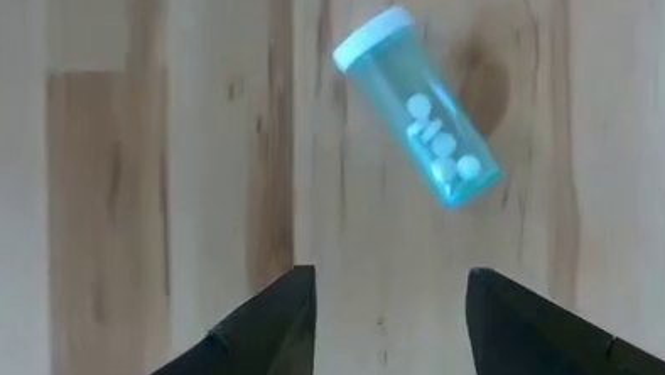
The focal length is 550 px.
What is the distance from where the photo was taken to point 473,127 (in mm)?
184

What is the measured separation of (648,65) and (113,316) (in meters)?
0.204

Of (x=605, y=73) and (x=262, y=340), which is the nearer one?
(x=262, y=340)

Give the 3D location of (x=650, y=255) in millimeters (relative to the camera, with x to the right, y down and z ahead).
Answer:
(110, 24, 183)

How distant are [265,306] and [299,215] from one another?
0.345 ft

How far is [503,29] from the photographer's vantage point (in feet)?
0.607

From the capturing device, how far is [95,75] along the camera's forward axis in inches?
7.58

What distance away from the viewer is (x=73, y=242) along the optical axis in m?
0.193

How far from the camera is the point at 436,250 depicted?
18.7 cm

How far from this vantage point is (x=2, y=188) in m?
0.195

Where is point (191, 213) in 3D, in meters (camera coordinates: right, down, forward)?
(-0.049, 0.009, 0.191)

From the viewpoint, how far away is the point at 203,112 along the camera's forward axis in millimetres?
191

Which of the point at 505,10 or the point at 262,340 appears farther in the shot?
the point at 505,10

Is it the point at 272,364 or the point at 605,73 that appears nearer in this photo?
the point at 272,364

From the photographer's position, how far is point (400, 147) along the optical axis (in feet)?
0.614

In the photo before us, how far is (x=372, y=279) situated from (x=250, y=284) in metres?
0.042

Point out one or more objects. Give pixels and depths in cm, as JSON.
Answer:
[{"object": "teal bottle", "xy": [422, 130], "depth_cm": 18.2}]

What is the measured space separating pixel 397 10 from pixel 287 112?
0.050 m
